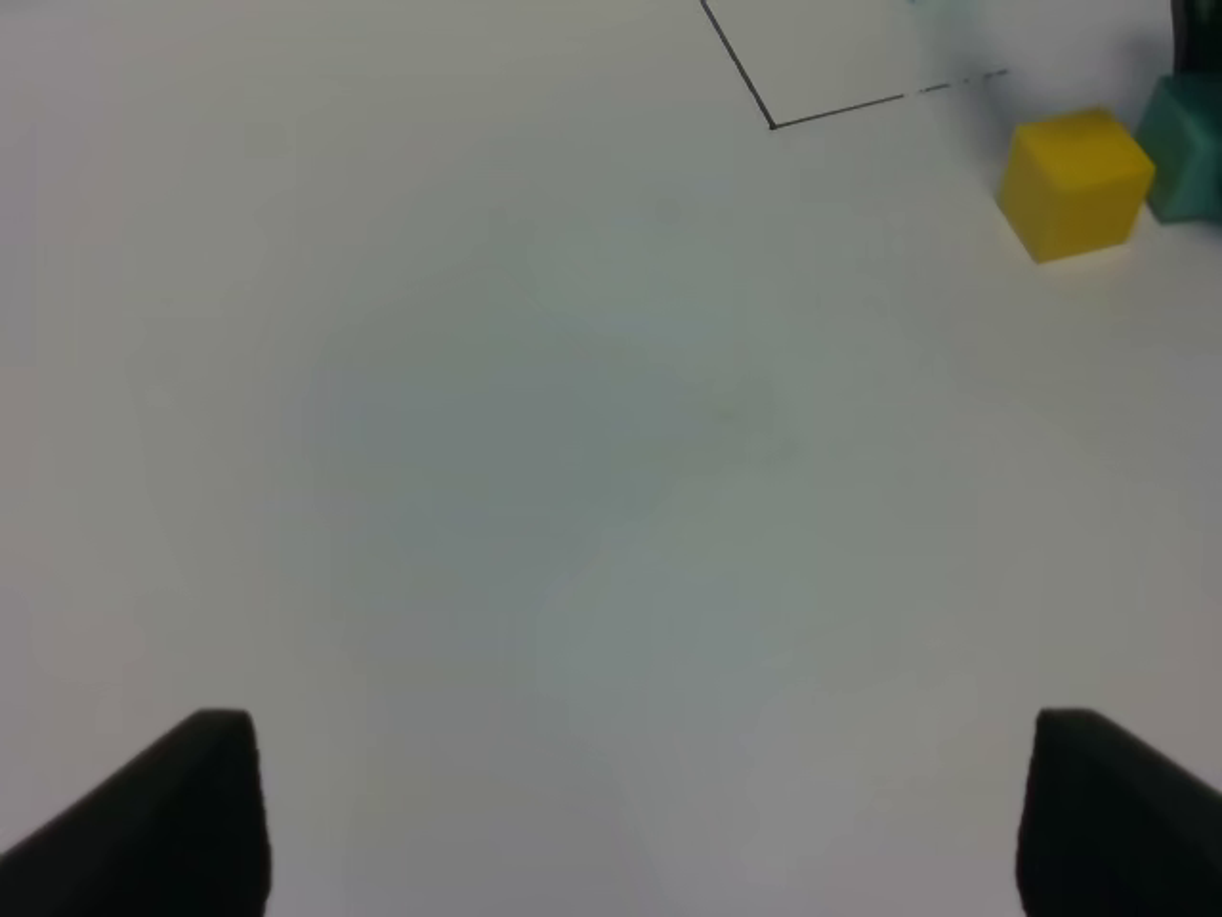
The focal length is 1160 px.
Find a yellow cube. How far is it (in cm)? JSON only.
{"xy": [1079, 176], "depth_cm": 36.1}
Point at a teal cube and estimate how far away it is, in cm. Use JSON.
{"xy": [1180, 125], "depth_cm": 37.1}
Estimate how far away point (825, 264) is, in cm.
38.4
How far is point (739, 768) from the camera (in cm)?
27.2
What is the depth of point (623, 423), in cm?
34.5
